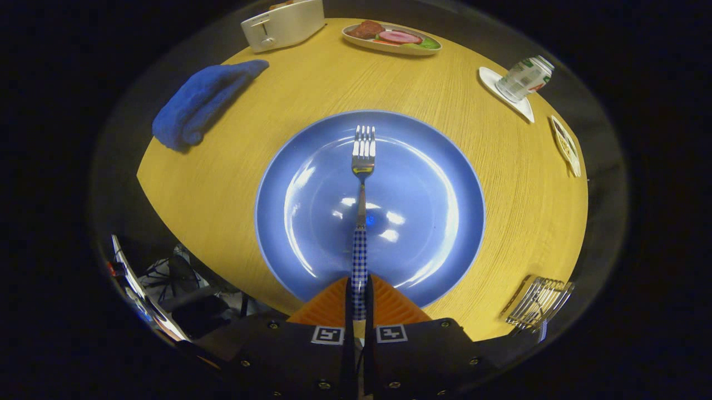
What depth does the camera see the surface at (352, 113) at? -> 13.9 cm
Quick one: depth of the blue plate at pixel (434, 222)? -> 15.5 cm
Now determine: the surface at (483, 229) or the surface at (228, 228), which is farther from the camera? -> The surface at (228, 228)
